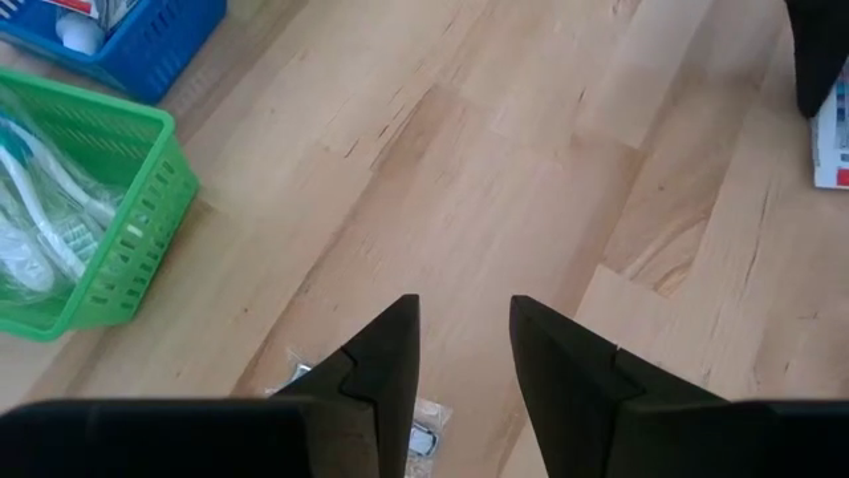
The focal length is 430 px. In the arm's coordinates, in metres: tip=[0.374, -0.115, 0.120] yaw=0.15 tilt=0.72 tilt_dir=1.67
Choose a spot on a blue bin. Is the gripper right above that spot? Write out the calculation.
Blue bin: pixel (149, 51)
Where the gripper would land: (438, 366)
Error right in the picture ≈ -0.166 m
Error up in the picture ≈ 0.170 m
Picture right, in the arm's axes = (cos(yaw), sin(yaw)) = (cos(0.15), sin(0.15)) = (0.989, 0.149)
Picture up, in the arm's axes = (-sin(yaw), cos(yaw)) = (-0.149, 0.989)
Move = error right × picture right + error up × picture up = -0.166 × (0.989, 0.149) + 0.170 × (-0.149, 0.989) = (-0.190, 0.143) m
Goal = tip + move = (0.374, -0.115) + (-0.190, 0.143) = (0.184, 0.028) m
Distance to move = √((-0.190)² + 0.143²) = 0.238 m
Lined up (within 0.02 m)? 0.238 ≥ 0.02, so no
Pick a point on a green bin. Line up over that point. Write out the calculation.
Green bin: pixel (113, 133)
Where the gripper would land: (438, 366)
Error right in the picture ≈ -0.171 m
Error up in the picture ≈ 0.113 m
Picture right, in the arm's axes = (cos(yaw), sin(yaw)) = (cos(0.15), sin(0.15)) = (0.989, 0.149)
Picture up, in the arm's axes = (-sin(yaw), cos(yaw)) = (-0.149, 0.989)
Move = error right × picture right + error up × picture up = -0.171 × (0.989, 0.149) + 0.113 × (-0.149, 0.989) = (-0.186, 0.086) m
Goal = tip + move = (0.374, -0.115) + (-0.186, 0.086) = (0.188, -0.029) m
Distance to move = √((-0.186)² + 0.086²) = 0.205 m
Already lined up (within 0.02 m)? 0.205 ≥ 0.02, so no
